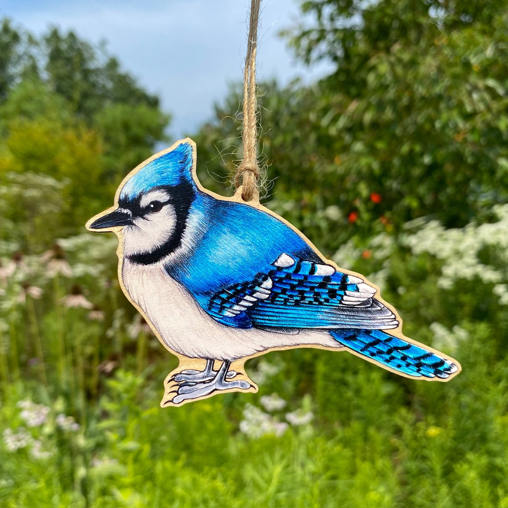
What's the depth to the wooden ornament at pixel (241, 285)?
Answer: approx. 151 mm
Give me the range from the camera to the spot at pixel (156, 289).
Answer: approx. 151 mm
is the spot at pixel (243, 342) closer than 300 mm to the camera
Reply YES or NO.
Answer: YES
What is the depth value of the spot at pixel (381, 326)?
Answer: approx. 146 mm
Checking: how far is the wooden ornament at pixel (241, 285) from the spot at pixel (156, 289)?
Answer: approx. 21 mm
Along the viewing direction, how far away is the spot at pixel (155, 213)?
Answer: approx. 150 mm
